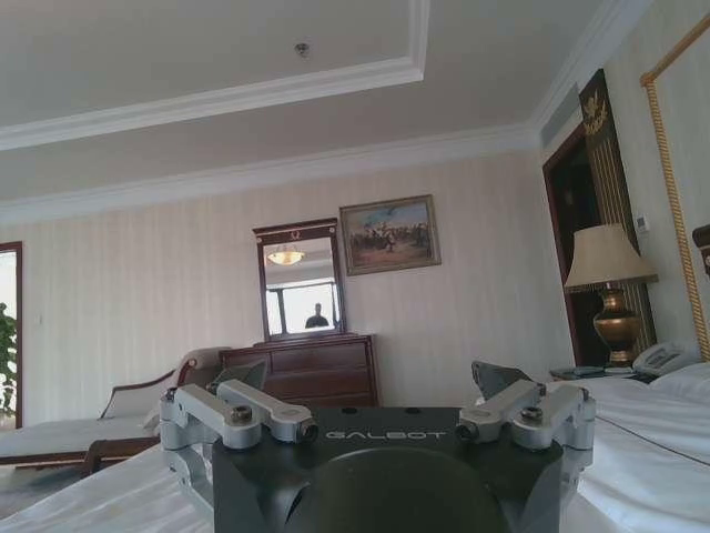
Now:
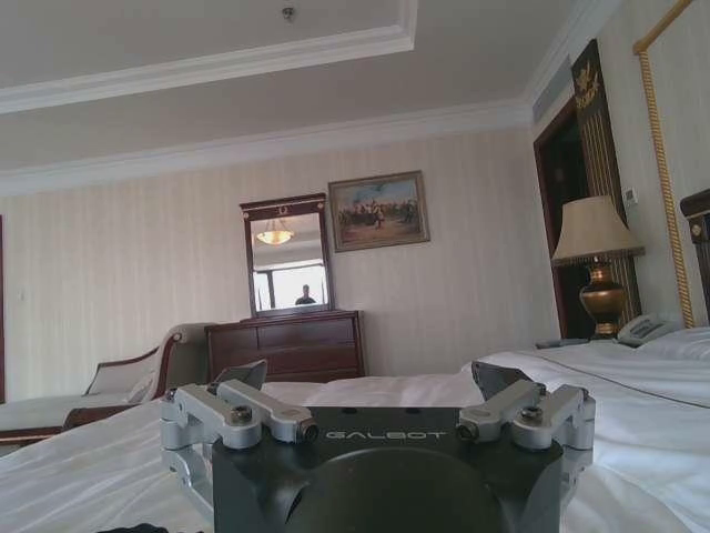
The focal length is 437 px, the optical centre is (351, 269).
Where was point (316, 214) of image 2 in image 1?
[328, 238]
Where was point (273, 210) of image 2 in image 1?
[285, 234]
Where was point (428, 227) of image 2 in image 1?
[439, 250]
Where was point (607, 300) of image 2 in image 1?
[621, 327]
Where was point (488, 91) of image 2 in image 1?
[497, 116]
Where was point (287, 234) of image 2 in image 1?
[298, 255]
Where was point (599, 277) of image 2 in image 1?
[612, 304]
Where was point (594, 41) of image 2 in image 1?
[601, 71]
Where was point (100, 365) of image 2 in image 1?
[115, 389]
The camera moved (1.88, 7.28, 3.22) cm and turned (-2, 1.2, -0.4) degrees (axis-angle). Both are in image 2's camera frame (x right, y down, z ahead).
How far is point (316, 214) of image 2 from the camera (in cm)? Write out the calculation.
Same point in image 1: (328, 238)
Lens distortion: small
Corrected for the turn = (328, 238) rotated by (2, -1.2, 0.4) degrees = (319, 222)
Parallax in y = 222 - 214 = 8 px, too small to triangulate
Depth ~ 361.0 cm
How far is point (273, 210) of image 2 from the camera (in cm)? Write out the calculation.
Same point in image 1: (285, 234)
Lens distortion: small
Corrected for the turn = (285, 234) rotated by (2, -1.2, 0.4) degrees = (276, 218)
Parallax in y = 218 - 210 = 8 px, too small to triangulate
Depth ~ 361.2 cm
